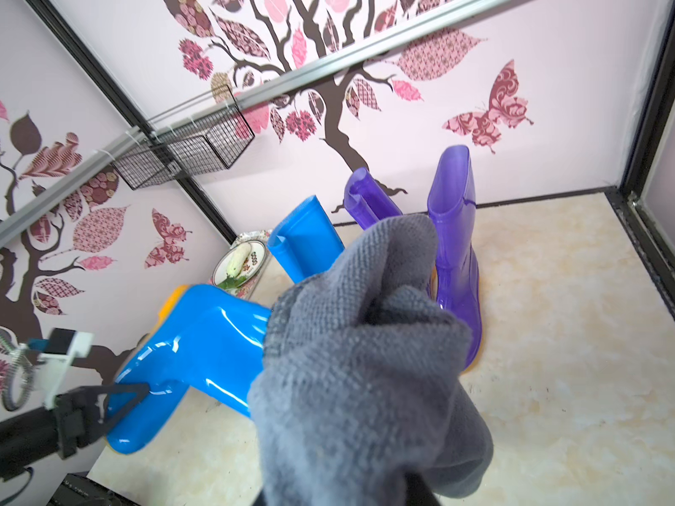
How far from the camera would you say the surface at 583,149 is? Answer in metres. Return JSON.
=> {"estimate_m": 0.622}
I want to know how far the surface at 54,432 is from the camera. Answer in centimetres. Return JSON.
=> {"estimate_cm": 36.1}
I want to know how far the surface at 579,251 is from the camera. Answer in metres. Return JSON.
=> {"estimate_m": 0.549}
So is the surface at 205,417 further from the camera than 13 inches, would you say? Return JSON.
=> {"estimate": true}
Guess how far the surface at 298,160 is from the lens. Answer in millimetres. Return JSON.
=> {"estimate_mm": 848}
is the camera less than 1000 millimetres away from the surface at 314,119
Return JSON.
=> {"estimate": true}
